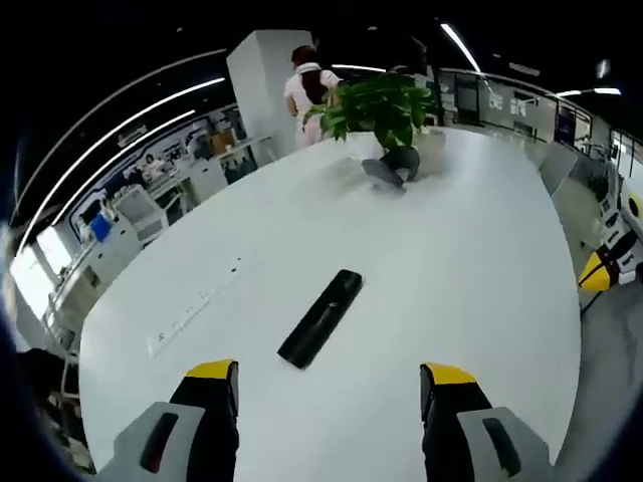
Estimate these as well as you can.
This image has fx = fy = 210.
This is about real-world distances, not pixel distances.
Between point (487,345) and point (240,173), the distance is one hundred thirty-two inches.
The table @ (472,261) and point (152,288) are twenty-eight inches apart.
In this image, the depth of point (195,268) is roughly sixteen inches.
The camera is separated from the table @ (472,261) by eleven inches.
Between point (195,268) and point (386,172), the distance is nineteen inches.
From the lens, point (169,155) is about one hundred thirty-one inches away.
